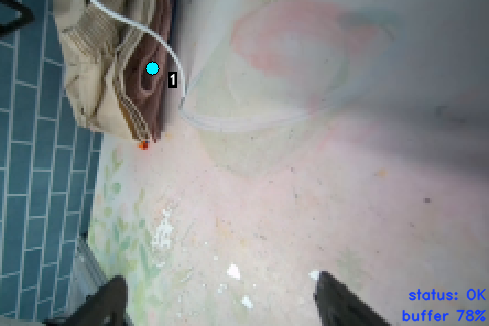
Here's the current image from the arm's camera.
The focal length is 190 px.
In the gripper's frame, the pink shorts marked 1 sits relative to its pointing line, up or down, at 8.7 cm up.
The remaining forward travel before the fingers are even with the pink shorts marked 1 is 28.7 cm.
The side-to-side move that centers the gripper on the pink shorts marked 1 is 10.1 cm left.
